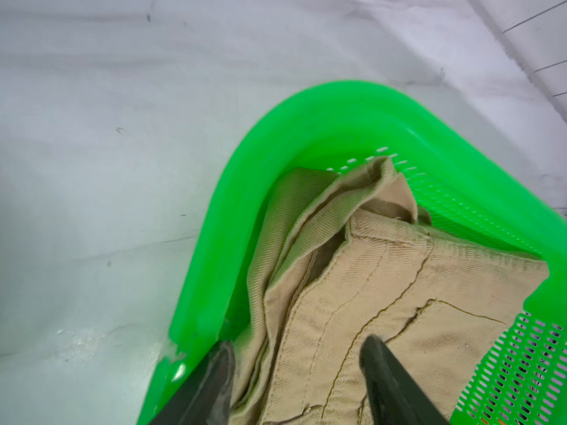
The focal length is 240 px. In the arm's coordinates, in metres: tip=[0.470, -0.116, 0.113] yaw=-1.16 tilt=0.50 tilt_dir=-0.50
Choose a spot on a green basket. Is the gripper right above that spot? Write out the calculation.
Green basket: pixel (463, 198)
Going straight down, the gripper lands at: (250, 284)
Offset right in the picture ≈ 0.143 m
Offset up in the picture ≈ 0.046 m
Picture right, in the arm's axes = (cos(yaw), sin(yaw)) = (cos(-1.16), sin(-1.16)) = (0.399, -0.917)
Picture up, in the arm's axes = (-sin(yaw), cos(yaw)) = (0.917, 0.399)
Move = offset right × picture right + offset up × picture up = 0.143 × (0.399, -0.917) + 0.046 × (0.917, 0.399) = (0.099, -0.113) m
Target = tip + move = (0.470, -0.116) + (0.099, -0.113) = (0.569, -0.229) m
Distance to move = √(0.099² + (-0.113)²) = 0.150 m
Lined up (within 0.02 m)? 0.150 ≥ 0.02, so no
